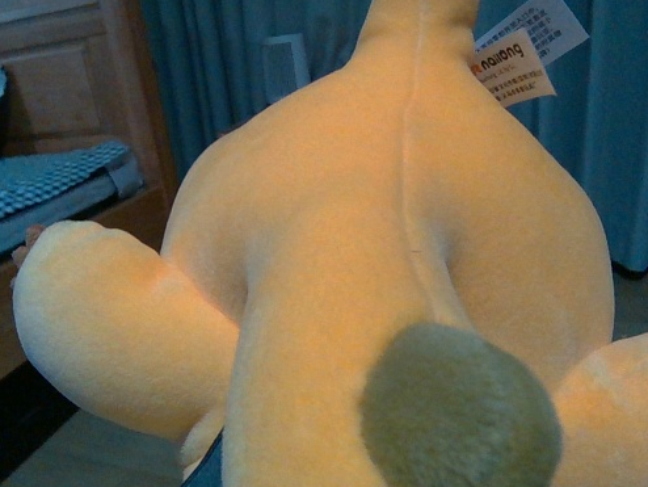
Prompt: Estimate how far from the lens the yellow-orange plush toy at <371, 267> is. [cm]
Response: Estimated at 7.4 centimeters.

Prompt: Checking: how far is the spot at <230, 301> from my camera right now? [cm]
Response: Roughly 11.2 centimeters from the viewpoint.

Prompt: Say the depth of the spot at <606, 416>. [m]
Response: Maybe 0.113 meters.

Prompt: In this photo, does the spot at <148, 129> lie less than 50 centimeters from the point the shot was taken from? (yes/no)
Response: no

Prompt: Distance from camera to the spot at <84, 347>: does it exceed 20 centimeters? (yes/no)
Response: no

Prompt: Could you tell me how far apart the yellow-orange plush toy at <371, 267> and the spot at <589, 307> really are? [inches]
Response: That's roughly 2.9 inches.

